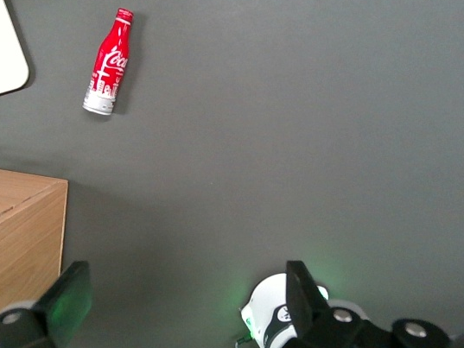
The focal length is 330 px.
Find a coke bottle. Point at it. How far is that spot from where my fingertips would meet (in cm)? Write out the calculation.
Where the fingertips would meet: at (184, 267), depth ≈ 15.5 cm
Coke bottle: at (111, 60), depth ≈ 59.0 cm
Forward = object depth - fingertip depth = 59.0 - 15.5 = 43.5 cm
Right of the fingertips ≈ -15.6 cm
Down from the fingertips ≈ -21.9 cm
Total distance = √(forward² + right² + down²) = √(43.5² + (-15.6)² + (-21.9)²) = 51.1 cm
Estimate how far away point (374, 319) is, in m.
0.72
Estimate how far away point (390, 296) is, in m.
0.71
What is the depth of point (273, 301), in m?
0.66
